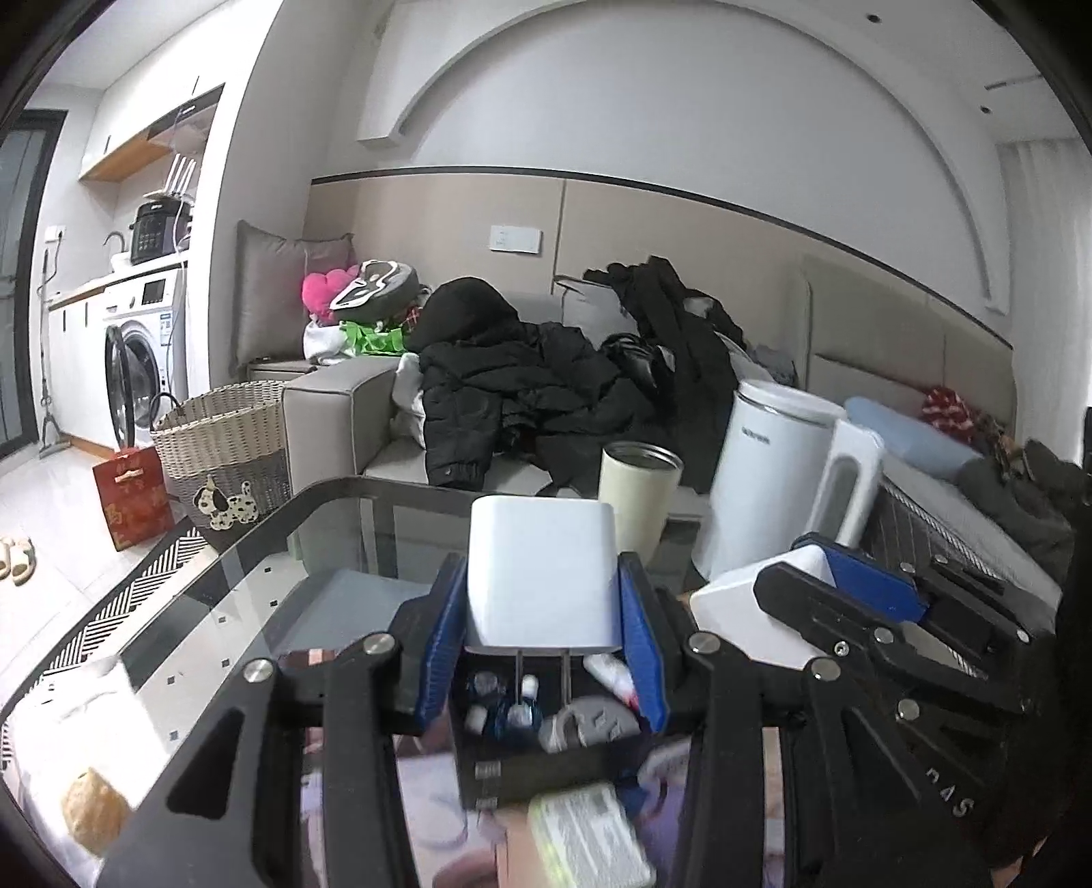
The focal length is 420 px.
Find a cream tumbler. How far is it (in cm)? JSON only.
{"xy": [638, 494], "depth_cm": 39.8}
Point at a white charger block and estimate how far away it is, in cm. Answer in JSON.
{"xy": [542, 571], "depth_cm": 10.3}
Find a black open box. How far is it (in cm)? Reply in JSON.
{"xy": [539, 759], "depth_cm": 16.1}
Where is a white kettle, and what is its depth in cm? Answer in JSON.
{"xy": [784, 479], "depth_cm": 36.4}
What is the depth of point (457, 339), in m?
1.060
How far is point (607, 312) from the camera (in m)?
1.073
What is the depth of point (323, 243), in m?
1.203
